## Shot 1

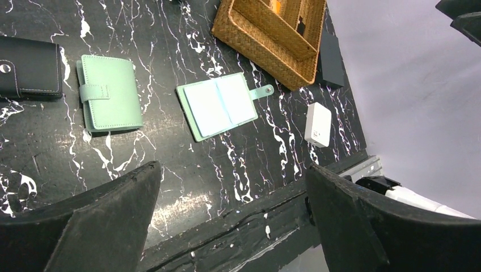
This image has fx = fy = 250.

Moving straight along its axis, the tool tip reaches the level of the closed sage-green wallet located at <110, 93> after 7.3 inches.
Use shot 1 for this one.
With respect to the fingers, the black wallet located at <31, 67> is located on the left.
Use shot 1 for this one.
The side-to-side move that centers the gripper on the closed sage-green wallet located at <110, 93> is 6.8 inches left.
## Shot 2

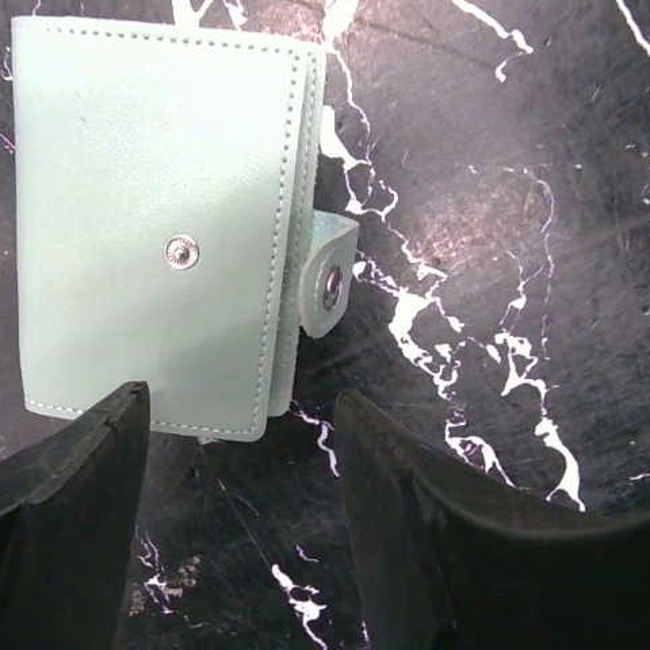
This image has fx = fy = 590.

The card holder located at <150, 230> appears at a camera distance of 5.2 inches.
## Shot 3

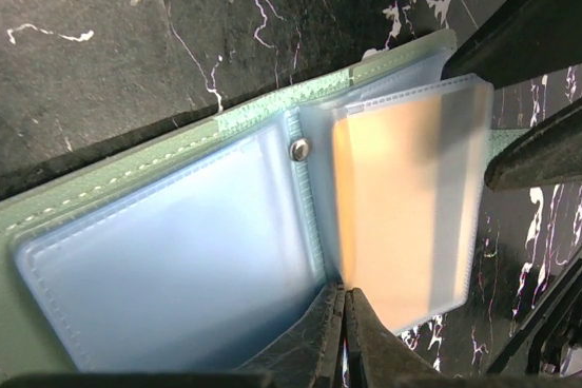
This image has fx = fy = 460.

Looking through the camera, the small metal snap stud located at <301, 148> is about 4.6 inches away.
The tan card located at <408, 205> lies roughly 1.4 inches from the fingertips.
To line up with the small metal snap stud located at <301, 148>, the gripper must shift left.
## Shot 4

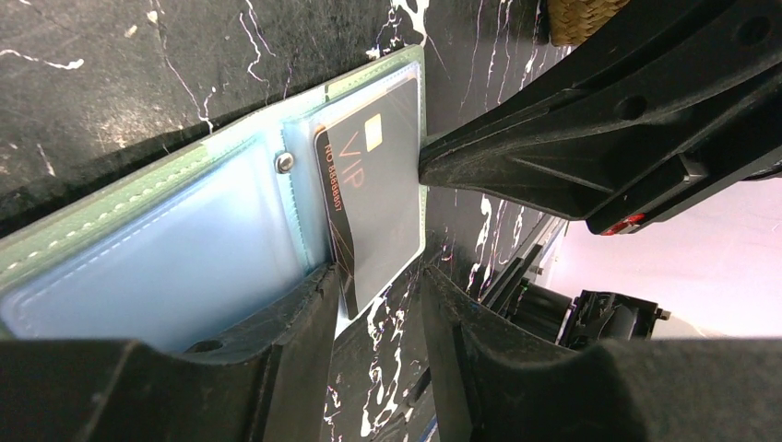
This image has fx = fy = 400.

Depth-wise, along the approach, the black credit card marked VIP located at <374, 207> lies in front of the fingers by 0.8 inches.
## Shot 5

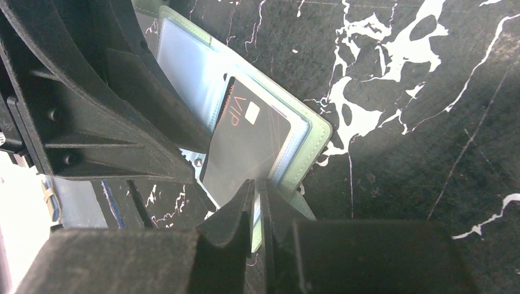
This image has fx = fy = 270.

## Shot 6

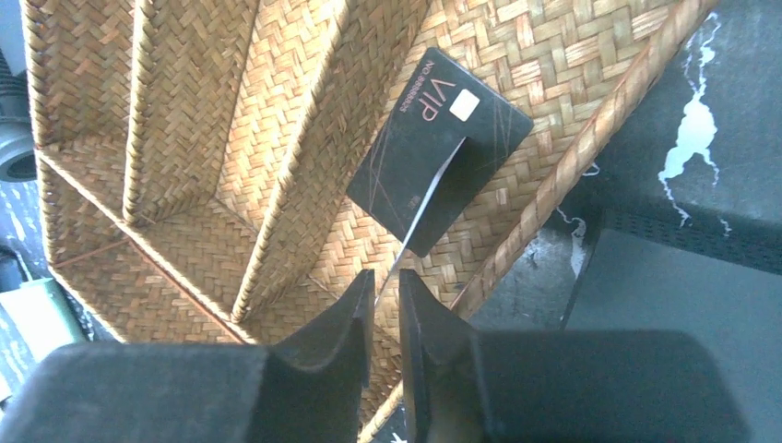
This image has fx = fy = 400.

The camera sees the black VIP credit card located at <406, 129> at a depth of 7.2 inches.
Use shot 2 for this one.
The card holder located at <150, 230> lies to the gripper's left.
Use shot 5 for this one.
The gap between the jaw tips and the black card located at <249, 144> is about 0.9 inches.
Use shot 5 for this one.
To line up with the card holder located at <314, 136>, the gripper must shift right.
